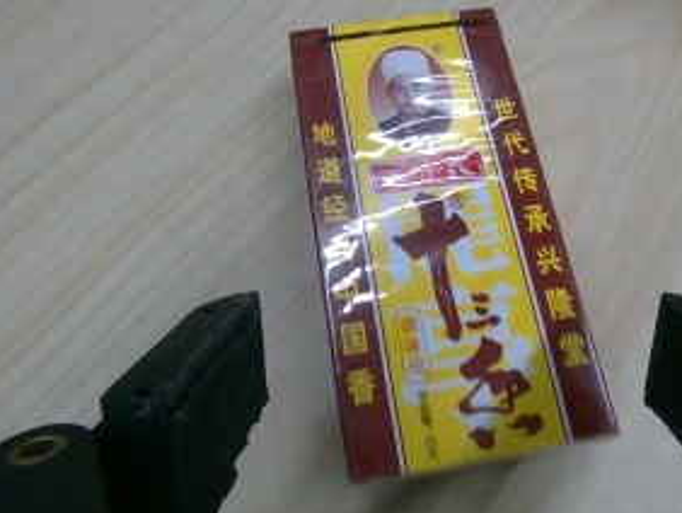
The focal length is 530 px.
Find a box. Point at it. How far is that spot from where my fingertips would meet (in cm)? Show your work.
Where the fingertips would meet: at (456, 325), depth: about 11.4 cm
Box: at (465, 364), depth: about 11.6 cm
Forward = object depth - fingertip depth = 11.6 - 11.4 = 0.2 cm
Right of the fingertips: about 0.2 cm
Down from the fingertips: about 0.9 cm
Total distance = sqrt(forward^2 + right^2 + down^2) = sqrt(0.2^2 + 0.2^2 + 0.9^2) = 0.9 cm
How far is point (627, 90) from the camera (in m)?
0.168
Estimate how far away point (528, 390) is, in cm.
11.4
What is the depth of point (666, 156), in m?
0.161
